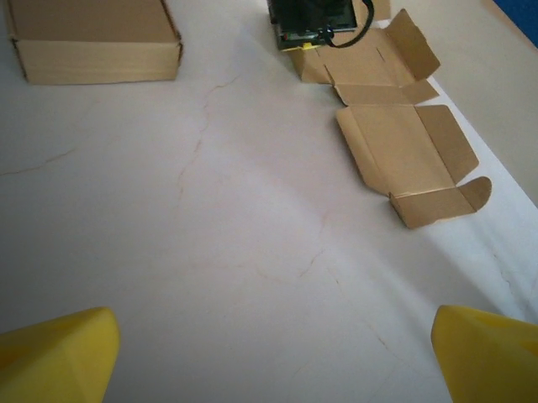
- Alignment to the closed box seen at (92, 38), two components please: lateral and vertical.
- To aim the arm at the closed box seen at (92, 38), jog it 17.6 centimeters left and 7.7 centimeters up.
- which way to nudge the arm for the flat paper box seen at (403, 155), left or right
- To reach the flat paper box seen at (403, 155), the hand has to go right.
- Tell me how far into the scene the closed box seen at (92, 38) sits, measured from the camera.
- The closed box seen at (92, 38) is at a depth of 32.0 centimeters.
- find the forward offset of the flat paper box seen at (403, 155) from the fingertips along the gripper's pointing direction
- To be level with the flat paper box seen at (403, 155), the gripper must still advance 39.7 centimeters.
